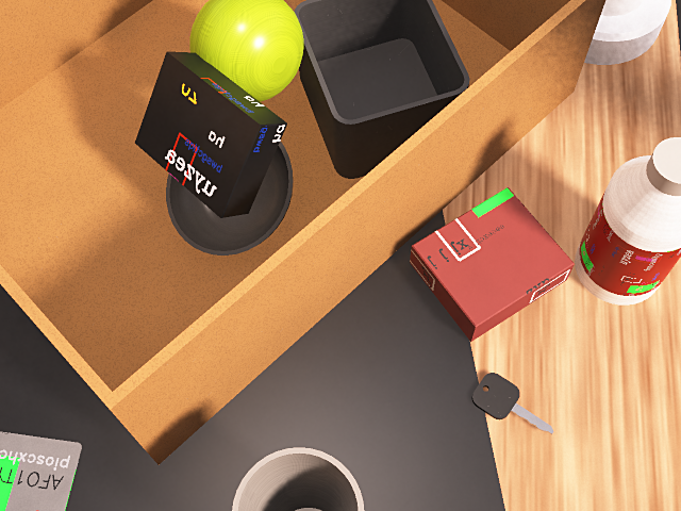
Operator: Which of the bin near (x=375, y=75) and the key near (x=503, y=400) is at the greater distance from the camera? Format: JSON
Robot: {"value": "bin"}
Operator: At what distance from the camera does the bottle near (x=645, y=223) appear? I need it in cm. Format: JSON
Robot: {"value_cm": 51.3}
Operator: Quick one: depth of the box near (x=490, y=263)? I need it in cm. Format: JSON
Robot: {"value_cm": 58.1}
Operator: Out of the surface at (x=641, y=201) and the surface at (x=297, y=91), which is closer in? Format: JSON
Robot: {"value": "surface at (x=641, y=201)"}
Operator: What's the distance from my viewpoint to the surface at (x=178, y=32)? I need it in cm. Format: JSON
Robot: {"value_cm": 70.2}
